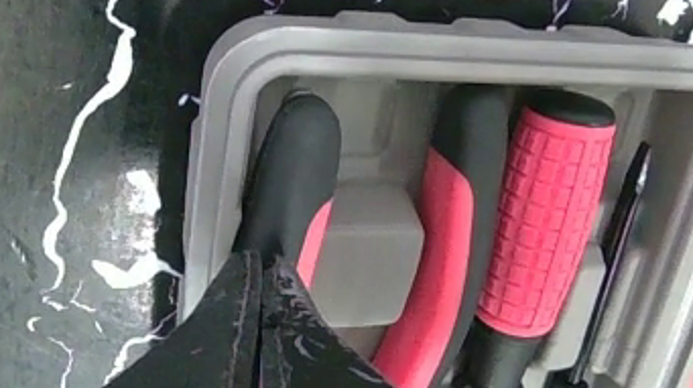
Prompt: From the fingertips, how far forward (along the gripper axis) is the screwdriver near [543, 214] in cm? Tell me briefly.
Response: Looks like 2.2 centimeters.

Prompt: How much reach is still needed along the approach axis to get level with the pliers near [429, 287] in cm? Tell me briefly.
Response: The pliers near [429, 287]: 1.2 centimeters.

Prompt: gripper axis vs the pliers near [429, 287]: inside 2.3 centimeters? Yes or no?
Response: No

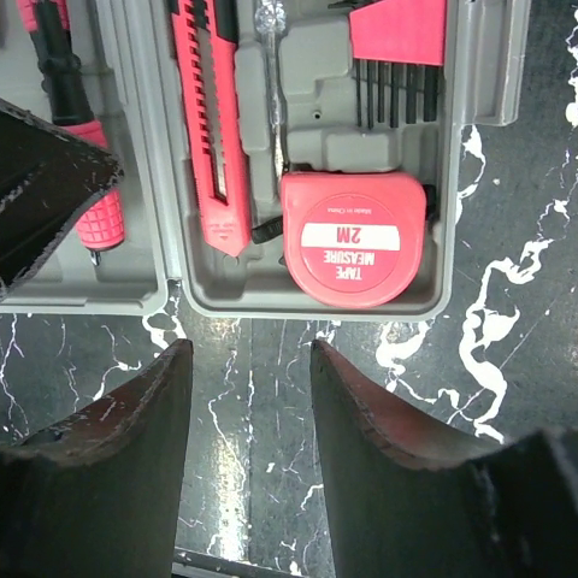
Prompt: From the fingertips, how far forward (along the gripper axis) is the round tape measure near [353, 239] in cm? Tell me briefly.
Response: Looks like 6.2 centimeters.

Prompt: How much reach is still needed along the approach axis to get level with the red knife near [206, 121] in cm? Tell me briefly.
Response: The red knife near [206, 121]: 11.0 centimeters.

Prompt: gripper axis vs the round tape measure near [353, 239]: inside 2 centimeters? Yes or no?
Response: No

